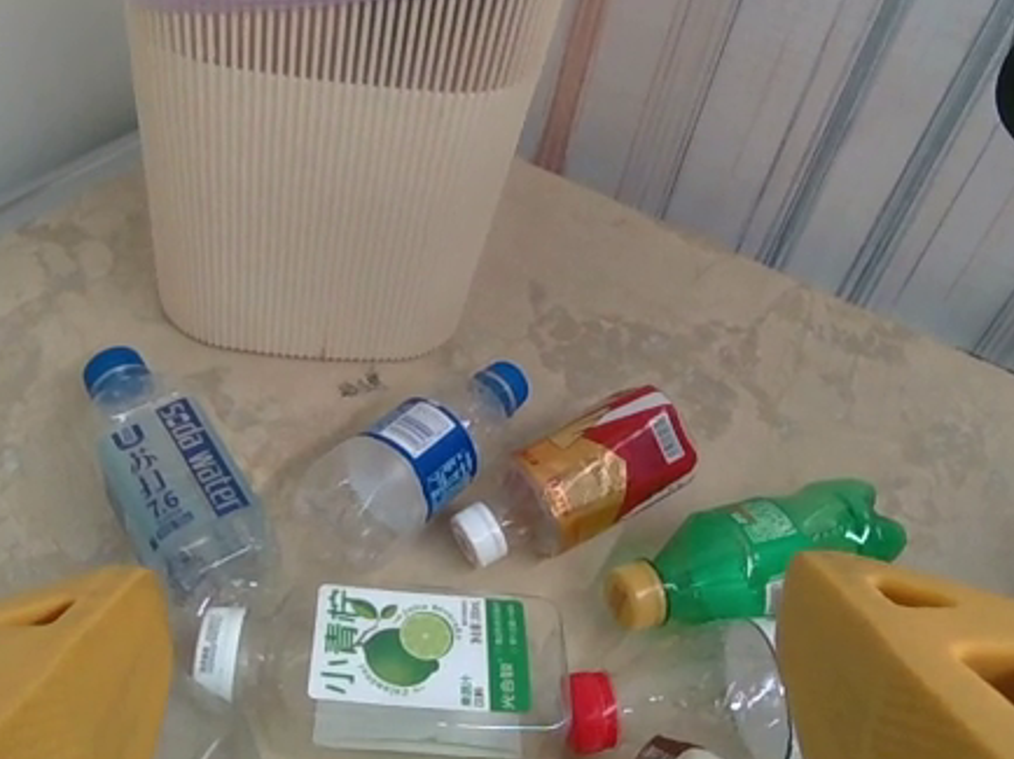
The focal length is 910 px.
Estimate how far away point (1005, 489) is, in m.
0.58
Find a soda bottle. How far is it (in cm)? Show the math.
Position in the image: (382, 482)
Edges: (378, 423), (449, 501)
Size in pixels = √((449 - 378)² + (501 - 423)²) = 105 px
Physical size ≈ 5.3 cm
Distance = focal length × physical size / size in pixels = 910 × 5.3 / 105 = 45.9 cm
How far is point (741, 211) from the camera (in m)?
0.81
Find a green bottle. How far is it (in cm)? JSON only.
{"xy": [725, 561], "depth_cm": 43.2}
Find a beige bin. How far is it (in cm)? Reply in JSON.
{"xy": [339, 24], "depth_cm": 42.1}
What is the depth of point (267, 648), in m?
0.38
